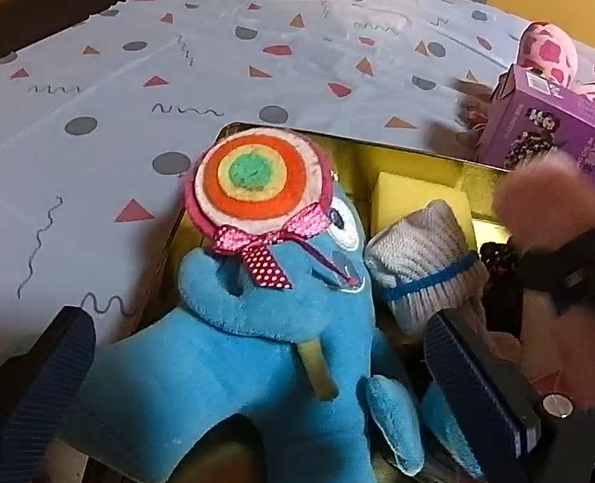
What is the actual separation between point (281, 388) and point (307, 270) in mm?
45

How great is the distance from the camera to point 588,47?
73.7 cm

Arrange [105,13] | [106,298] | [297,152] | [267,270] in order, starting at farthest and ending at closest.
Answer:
[105,13] > [106,298] > [297,152] > [267,270]

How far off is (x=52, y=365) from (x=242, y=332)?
7.4 cm

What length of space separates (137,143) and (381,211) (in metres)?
0.204

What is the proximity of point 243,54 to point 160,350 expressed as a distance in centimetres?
42.0

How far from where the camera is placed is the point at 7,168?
0.293 metres

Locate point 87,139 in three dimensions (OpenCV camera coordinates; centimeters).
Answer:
(-17.7, -8.4, 33.5)

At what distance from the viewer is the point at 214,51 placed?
470 mm

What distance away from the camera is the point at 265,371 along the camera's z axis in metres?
0.153

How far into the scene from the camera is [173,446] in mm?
123

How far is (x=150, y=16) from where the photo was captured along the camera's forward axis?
1.745 feet

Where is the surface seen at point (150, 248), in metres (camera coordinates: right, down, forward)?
(-0.092, 0.006, 0.269)

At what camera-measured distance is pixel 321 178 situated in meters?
0.176

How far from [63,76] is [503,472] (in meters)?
0.494

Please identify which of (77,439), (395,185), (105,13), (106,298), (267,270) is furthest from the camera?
(105,13)

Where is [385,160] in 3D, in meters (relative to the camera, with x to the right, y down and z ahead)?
(0.062, -0.055, 0.302)

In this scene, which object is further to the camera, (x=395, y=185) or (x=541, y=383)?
(x=395, y=185)

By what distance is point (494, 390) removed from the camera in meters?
0.081

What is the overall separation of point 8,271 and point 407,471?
248 mm

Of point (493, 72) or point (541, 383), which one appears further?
point (493, 72)

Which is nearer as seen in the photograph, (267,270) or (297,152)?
(267,270)

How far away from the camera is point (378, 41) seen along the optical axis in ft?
1.816
